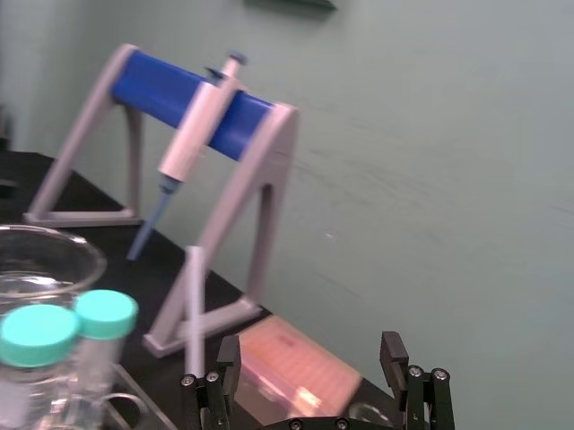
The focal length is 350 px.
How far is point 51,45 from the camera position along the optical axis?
1.221 m

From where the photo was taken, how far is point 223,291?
50.8 cm

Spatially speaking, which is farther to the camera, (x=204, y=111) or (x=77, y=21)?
(x=77, y=21)

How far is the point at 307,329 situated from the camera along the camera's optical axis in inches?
31.00

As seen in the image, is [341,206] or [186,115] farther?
[341,206]

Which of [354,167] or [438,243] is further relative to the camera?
[354,167]

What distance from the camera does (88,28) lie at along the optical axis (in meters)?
1.112

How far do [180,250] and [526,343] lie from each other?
0.592 m

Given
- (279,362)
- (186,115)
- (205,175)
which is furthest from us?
(205,175)

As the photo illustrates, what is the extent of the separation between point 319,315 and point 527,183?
465mm

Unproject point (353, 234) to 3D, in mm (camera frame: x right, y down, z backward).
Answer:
(129, 28, -719)

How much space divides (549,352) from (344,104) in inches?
22.21

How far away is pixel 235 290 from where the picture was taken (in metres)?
0.518

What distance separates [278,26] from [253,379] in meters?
0.731

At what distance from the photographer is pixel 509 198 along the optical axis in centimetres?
58.1

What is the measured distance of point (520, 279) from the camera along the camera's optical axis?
580 mm

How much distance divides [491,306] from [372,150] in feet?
1.153

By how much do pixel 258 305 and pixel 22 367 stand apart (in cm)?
32.1

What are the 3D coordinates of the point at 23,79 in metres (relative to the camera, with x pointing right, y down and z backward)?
(-1.014, -0.539, -1.331)

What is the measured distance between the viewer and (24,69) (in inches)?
52.04

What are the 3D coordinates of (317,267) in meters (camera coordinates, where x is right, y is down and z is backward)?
(0.059, 0.101, -0.764)

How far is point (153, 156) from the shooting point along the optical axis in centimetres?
99.1

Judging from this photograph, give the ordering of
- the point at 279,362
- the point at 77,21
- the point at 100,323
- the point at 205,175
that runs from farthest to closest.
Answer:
the point at 77,21
the point at 205,175
the point at 279,362
the point at 100,323
